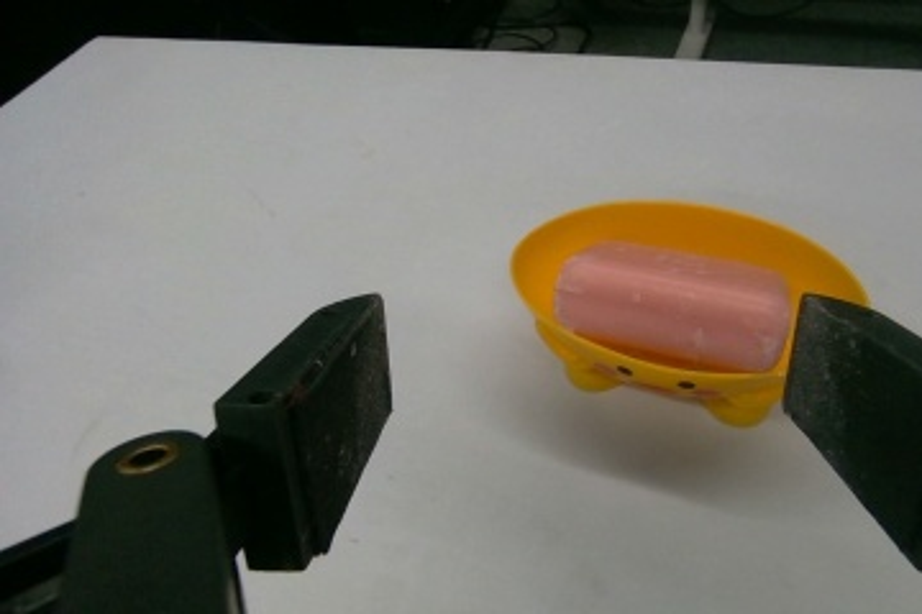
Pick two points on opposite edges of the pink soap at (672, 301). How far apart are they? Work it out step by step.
Physical size: about 3.8 cm
Edges: (661, 359), (683, 251)
Size in pixels = sqrt((683 - 661)^2 + (359 - 251)^2) = 110 px
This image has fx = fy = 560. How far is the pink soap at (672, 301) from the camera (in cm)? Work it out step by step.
Distance from the camera = focal length * physical size / size in pixels = 560 * 3.8 / 110 = 19.3 cm
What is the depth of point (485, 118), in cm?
36.5
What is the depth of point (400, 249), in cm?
30.8
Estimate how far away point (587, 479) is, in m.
0.220
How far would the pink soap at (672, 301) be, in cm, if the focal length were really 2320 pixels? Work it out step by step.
Distance from the camera = focal length * physical size / size in pixels = 2320 * 3.8 / 110 = 80.1 cm
